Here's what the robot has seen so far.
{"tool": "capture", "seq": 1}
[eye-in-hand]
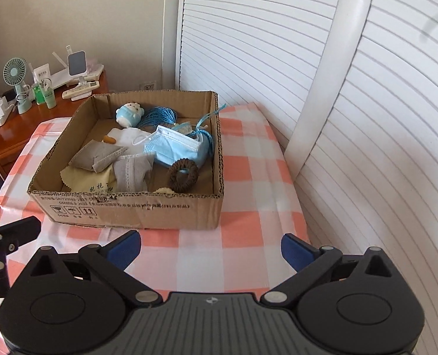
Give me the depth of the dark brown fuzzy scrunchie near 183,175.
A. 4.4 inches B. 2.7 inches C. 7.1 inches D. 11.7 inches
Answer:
D.
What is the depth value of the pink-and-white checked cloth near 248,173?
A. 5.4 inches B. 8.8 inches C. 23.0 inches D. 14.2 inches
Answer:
D.
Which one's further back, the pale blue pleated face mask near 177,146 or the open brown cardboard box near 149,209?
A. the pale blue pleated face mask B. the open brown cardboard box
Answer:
A.
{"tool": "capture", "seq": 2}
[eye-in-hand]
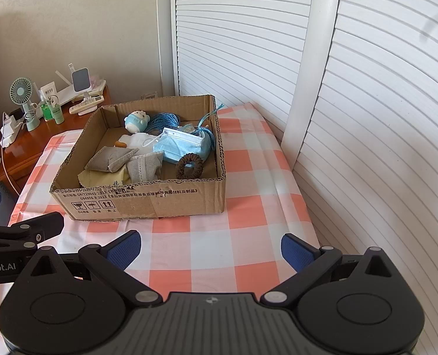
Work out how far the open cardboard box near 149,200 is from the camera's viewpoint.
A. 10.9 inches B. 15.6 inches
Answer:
A.
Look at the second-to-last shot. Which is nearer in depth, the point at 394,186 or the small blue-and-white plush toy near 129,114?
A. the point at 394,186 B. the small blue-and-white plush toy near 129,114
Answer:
A.
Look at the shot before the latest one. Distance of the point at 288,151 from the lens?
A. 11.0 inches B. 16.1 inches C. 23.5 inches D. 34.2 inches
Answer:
B.
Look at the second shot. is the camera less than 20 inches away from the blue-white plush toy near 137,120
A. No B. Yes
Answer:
B.
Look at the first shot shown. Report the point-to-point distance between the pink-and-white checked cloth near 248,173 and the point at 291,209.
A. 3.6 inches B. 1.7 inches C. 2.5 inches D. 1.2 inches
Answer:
A.
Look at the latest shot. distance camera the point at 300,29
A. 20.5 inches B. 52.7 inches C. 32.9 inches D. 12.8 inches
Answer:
D.
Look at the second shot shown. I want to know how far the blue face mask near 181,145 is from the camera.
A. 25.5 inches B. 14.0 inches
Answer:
B.
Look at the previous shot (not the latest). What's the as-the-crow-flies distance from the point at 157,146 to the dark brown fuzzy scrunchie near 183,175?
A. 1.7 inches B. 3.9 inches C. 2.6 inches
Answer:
C.
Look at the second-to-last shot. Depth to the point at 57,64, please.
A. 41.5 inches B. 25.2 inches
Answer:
B.
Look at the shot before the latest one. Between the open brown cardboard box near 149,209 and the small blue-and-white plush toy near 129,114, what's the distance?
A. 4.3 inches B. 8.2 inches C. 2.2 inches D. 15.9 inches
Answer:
B.
